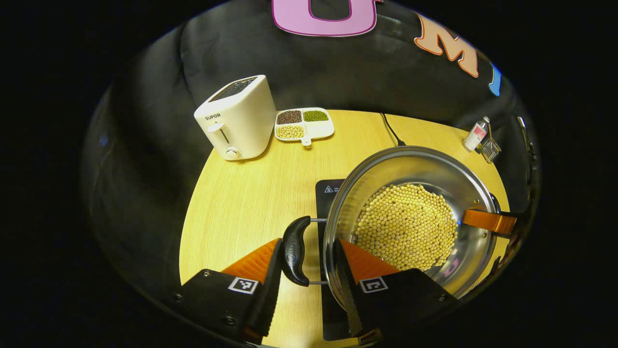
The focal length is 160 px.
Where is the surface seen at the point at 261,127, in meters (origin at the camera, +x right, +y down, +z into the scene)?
(-0.102, -0.120, 0.300)

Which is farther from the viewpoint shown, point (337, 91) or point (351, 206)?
point (337, 91)

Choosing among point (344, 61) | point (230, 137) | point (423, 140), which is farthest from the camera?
point (423, 140)

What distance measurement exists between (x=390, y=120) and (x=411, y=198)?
368mm

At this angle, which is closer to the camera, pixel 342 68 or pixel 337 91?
pixel 342 68

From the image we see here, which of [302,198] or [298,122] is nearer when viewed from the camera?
[302,198]

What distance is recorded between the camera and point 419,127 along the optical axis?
16.98 inches

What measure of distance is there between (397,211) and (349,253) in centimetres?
12.5

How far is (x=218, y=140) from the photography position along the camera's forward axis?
0.844 ft

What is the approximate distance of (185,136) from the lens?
37.8 centimetres

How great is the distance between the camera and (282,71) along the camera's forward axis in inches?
13.37

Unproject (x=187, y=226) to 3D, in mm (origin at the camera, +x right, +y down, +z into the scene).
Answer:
(-255, 117, 230)

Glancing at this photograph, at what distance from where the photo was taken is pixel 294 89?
400mm

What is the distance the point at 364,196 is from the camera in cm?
19.7

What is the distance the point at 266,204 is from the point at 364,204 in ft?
0.561

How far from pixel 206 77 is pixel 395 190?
1.929ft

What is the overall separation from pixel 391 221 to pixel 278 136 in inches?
12.58

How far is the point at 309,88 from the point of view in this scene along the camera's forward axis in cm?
39.6

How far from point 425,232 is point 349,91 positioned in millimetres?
459

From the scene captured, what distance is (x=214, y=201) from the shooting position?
0.270 metres

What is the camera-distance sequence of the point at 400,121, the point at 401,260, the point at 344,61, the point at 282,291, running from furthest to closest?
the point at 400,121 > the point at 344,61 > the point at 282,291 > the point at 401,260

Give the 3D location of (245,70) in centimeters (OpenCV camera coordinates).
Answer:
(-18.9, -35.4, 31.8)

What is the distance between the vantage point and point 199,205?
0.857 feet
